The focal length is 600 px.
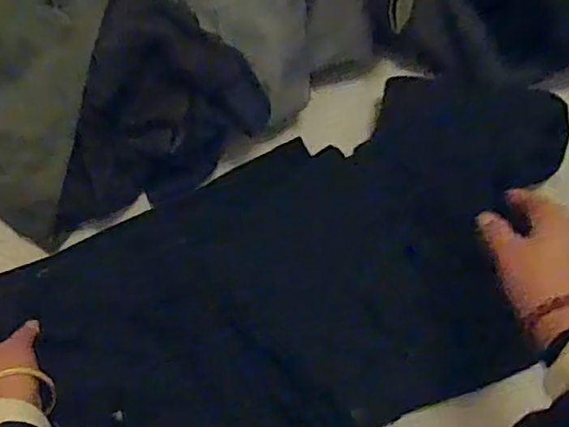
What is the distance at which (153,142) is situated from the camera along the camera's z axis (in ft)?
1.887

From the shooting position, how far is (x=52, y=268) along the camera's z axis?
21.23 inches

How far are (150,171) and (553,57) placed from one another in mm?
412

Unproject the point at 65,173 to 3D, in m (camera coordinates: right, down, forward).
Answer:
(-0.209, -0.037, 0.557)

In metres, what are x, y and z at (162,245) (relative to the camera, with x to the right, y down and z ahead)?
(-0.121, 0.033, 0.575)

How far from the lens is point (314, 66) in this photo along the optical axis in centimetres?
63.7

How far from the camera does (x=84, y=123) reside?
1.806 ft

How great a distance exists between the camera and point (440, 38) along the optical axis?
2.151ft

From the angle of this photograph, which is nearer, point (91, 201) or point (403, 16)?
point (91, 201)

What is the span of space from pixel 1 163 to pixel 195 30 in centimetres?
21.6

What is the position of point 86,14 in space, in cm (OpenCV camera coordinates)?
(-18.5, -17.8, 57.1)

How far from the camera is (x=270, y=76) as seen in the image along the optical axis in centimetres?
61.1

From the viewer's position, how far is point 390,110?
65.4 centimetres

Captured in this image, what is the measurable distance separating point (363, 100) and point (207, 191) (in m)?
0.202

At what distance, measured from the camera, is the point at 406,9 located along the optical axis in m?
0.635

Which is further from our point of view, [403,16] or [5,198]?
[403,16]

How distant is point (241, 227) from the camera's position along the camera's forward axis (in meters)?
0.590

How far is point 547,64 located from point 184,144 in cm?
36.7

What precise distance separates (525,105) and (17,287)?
1.691ft

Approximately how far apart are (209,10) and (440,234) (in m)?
0.297
